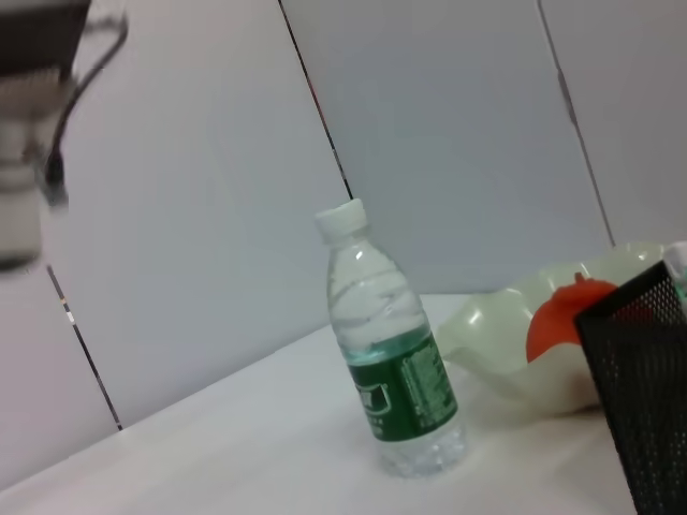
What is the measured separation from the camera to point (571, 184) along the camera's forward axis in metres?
0.635

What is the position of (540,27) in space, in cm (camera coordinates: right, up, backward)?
(17.2, 21.0, -59.6)

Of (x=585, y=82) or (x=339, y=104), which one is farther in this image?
(x=339, y=104)

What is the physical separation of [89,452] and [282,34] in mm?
597

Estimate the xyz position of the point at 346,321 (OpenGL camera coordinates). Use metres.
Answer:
(-0.003, -0.040, -0.413)

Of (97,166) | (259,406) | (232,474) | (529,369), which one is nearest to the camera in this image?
(529,369)

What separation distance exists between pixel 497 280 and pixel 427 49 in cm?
27.8

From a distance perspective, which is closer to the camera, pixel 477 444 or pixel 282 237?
pixel 477 444

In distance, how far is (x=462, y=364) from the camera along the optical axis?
0.449 m

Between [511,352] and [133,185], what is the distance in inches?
20.88

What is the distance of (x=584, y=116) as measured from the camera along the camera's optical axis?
594mm

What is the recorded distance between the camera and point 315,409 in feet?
2.032

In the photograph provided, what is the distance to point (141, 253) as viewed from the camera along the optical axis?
0.831 metres

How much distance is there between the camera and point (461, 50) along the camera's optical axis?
684mm

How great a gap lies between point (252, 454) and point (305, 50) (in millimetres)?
579

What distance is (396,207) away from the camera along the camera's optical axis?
883 mm

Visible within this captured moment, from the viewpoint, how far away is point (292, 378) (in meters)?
0.742

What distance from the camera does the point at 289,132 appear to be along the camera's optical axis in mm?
920

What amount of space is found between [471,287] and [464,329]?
11.54 inches

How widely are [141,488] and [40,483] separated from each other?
0.190 metres

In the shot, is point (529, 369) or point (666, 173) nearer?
point (529, 369)

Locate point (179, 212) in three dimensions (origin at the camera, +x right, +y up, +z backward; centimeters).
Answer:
(-22.3, 6.0, -85.2)

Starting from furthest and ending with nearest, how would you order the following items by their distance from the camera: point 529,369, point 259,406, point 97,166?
point 97,166 > point 259,406 > point 529,369
